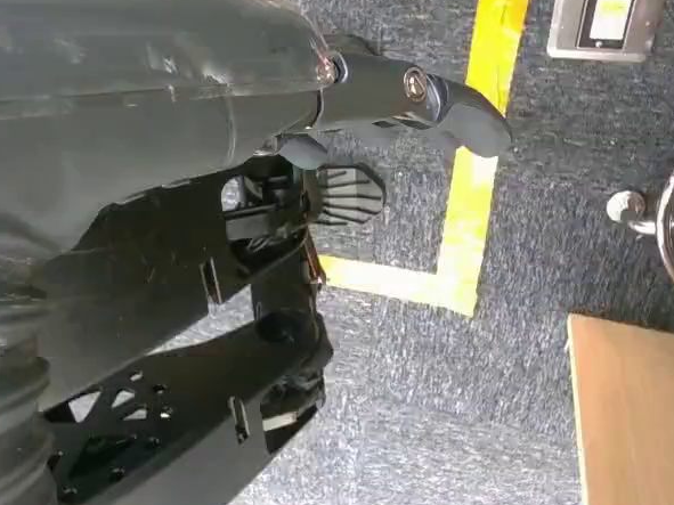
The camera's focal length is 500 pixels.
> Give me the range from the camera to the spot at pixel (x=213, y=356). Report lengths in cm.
42.1cm
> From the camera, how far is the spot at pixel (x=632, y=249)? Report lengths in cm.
70.8cm
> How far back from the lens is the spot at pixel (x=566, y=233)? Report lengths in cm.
72.7cm
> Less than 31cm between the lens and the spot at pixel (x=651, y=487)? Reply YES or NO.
NO
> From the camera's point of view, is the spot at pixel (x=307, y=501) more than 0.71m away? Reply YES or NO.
YES
